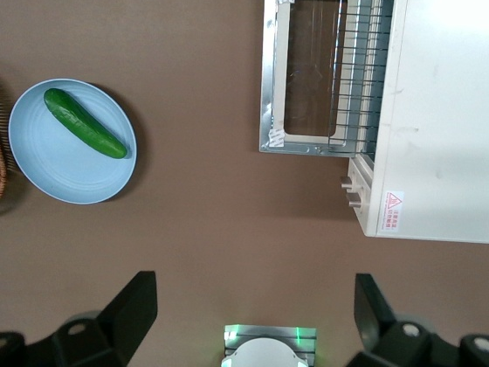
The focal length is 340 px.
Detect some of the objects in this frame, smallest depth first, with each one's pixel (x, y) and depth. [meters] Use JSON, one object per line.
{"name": "green cucumber", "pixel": [64, 107], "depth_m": 0.554}
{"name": "light blue plate", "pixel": [61, 166], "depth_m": 0.620}

